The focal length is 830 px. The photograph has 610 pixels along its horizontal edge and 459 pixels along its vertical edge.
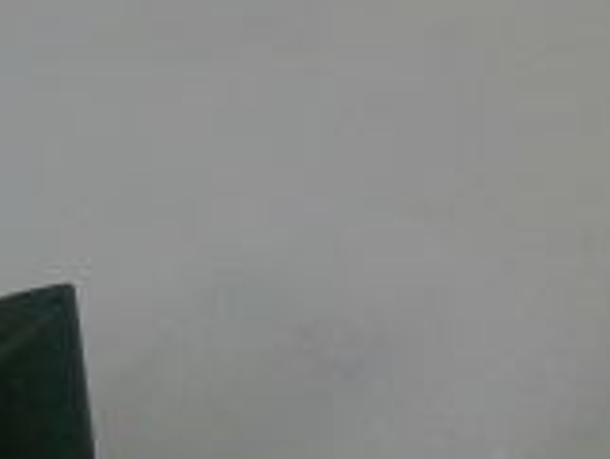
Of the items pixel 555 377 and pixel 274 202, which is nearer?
pixel 555 377

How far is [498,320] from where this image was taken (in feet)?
0.624

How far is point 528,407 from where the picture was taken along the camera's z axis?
0.173 m

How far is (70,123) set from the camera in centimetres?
22.5

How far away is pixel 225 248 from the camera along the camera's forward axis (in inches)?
7.80

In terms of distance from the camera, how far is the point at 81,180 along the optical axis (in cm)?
21.0

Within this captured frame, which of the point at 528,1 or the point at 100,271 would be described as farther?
the point at 528,1

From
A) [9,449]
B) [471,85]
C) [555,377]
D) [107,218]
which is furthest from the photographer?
[471,85]

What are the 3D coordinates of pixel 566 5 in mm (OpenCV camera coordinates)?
(99, -85, 304)

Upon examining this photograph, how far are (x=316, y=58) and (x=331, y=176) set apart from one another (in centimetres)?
5.5

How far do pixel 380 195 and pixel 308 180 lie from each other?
19 millimetres

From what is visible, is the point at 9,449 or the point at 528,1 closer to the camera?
the point at 9,449

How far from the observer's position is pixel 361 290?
19.3 centimetres

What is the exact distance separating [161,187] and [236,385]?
0.201 feet

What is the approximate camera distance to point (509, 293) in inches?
7.73

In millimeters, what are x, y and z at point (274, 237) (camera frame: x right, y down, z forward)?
(-7, 2, 202)

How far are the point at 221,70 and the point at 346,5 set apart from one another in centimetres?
6.0

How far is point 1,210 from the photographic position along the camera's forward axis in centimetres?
20.0

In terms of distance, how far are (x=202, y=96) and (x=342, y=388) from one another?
103 mm

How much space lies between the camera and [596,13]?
30.4cm

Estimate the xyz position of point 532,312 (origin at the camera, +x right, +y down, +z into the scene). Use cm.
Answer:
(5.5, 2.0, 19.3)

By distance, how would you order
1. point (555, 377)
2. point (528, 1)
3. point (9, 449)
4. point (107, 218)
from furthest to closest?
point (528, 1), point (107, 218), point (555, 377), point (9, 449)

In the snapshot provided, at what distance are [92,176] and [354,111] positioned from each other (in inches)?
2.99
